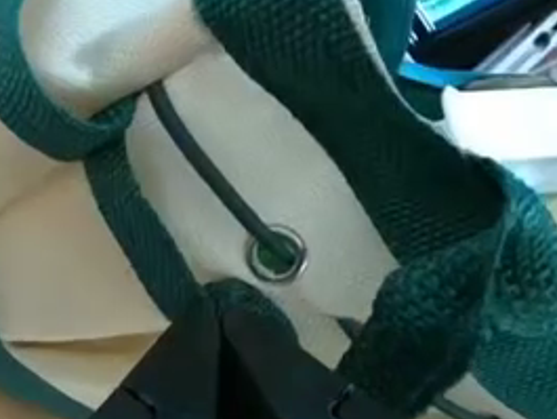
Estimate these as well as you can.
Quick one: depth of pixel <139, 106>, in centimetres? ~10.6 centimetres
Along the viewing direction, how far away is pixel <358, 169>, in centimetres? ~10.4 centimetres
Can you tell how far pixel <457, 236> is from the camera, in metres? ~0.103 metres
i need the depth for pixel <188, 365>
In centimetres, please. ~8.0 centimetres
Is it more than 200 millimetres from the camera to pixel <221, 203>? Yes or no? no
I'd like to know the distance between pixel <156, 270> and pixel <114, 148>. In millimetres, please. ~24 millimetres
